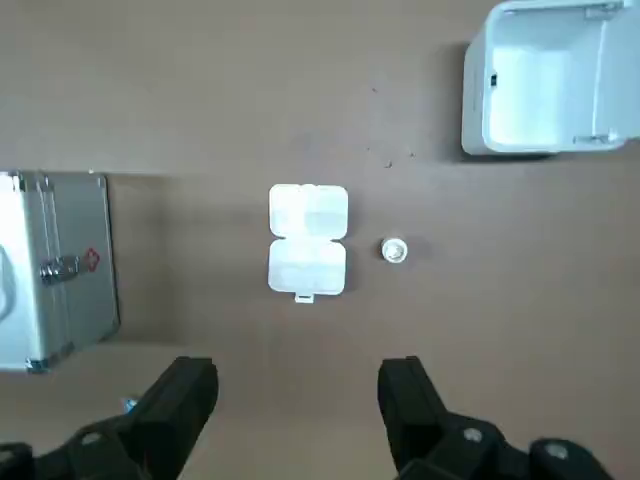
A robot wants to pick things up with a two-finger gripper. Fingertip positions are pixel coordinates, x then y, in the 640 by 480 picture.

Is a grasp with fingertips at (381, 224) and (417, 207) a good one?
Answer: No

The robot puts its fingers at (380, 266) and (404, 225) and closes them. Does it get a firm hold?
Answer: Yes

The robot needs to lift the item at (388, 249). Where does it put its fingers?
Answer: [[375, 254], [411, 240]]

